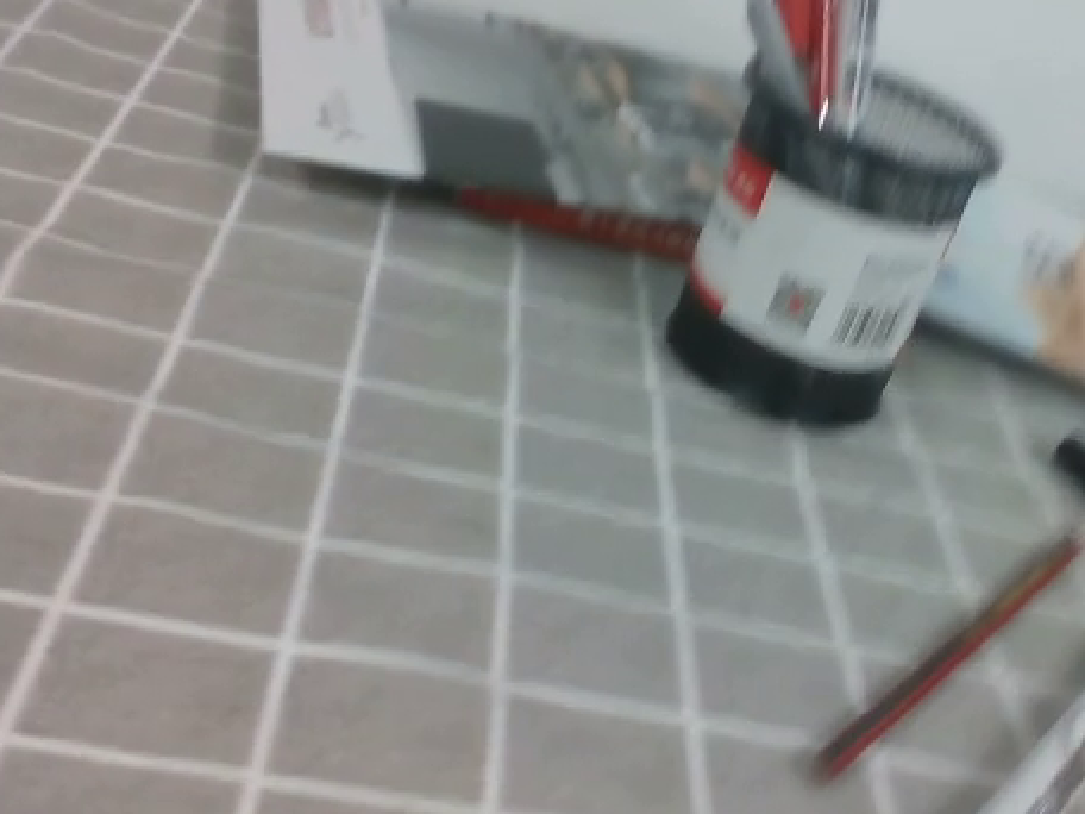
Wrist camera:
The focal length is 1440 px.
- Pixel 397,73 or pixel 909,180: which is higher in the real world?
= pixel 909,180
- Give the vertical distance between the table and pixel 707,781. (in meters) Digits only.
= 0.000
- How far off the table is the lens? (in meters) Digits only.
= 0.231
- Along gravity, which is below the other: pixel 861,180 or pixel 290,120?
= pixel 290,120
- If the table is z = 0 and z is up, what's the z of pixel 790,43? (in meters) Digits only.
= 0.109
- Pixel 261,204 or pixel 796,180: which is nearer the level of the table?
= pixel 261,204
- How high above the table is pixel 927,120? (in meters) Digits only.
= 0.094
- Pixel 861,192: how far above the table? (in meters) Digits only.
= 0.086
